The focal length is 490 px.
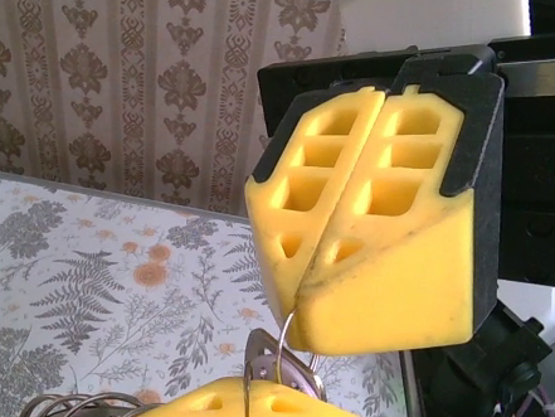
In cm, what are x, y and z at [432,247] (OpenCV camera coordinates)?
(2.9, 0.7, 9.4)

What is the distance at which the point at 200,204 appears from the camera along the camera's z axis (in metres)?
0.79

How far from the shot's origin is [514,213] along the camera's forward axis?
0.469 feet

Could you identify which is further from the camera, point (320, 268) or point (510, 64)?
point (510, 64)

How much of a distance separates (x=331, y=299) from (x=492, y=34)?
0.10 metres

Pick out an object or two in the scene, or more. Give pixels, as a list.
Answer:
- keyring [267, 347]

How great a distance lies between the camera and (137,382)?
1.561 feet

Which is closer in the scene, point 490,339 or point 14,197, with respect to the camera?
point 490,339

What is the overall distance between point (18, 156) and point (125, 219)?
0.832 feet

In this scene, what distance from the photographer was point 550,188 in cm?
13.9

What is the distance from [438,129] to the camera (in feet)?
0.36

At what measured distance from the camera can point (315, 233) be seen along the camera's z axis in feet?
0.32

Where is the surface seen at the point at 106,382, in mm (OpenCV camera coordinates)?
(-170, 173, 469)

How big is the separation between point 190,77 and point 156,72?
0.156 ft

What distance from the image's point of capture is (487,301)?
117mm

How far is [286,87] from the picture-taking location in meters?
0.16

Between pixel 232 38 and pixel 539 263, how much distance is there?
55.8 cm

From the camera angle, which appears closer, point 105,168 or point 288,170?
point 288,170
